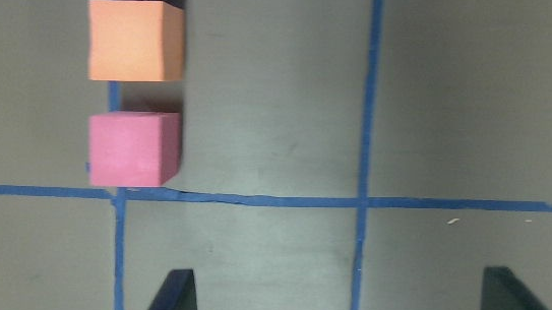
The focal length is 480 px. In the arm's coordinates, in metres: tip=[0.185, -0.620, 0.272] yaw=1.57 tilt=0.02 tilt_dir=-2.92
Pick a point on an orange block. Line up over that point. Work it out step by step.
Orange block: pixel (136, 35)
Where the gripper would land: (325, 144)
Gap right in the image: about -0.150 m
Gap up in the image: about 0.099 m
Image right, in the arm's axes = (cos(yaw), sin(yaw)) = (cos(1.57), sin(1.57)) = (0.001, 1.000)
Image up, in the arm's axes = (-sin(yaw), cos(yaw)) = (-1.000, 0.001)
Move = gap right * image right + gap up * image up = -0.150 * (0.001, 1.000) + 0.099 * (-1.000, 0.001) = (-0.099, -0.150) m
Goal = tip + move = (0.185, -0.620) + (-0.099, -0.150) = (0.086, -0.770) m
Length of the move = sqrt((-0.099)^2 + (-0.150)^2) = 0.180 m
Lined up before the move (within 0.02 m)? 0.180 >= 0.02, so no
